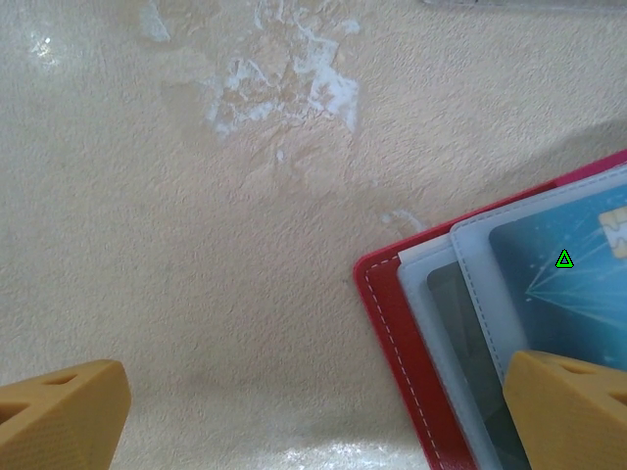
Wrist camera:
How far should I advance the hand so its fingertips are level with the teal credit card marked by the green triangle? ~0.9 cm
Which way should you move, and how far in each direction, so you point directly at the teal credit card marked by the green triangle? right: 6.0 cm; up: 2.7 cm
